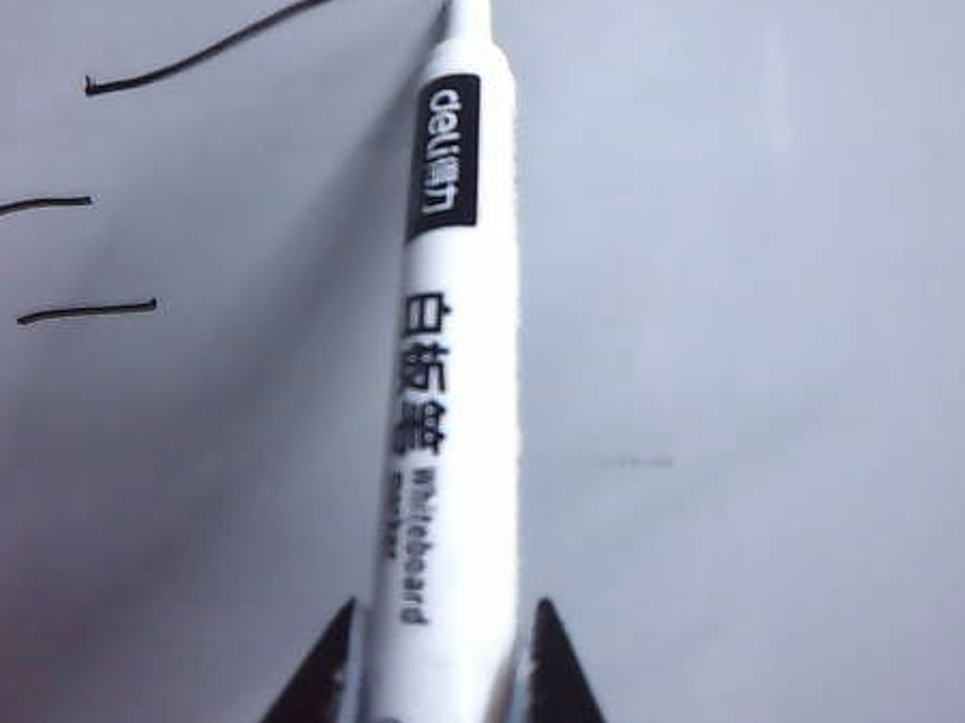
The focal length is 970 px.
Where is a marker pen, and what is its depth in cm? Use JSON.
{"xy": [452, 377], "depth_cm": 10.9}
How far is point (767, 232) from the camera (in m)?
0.188
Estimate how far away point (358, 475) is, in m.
0.242
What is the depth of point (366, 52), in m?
0.176
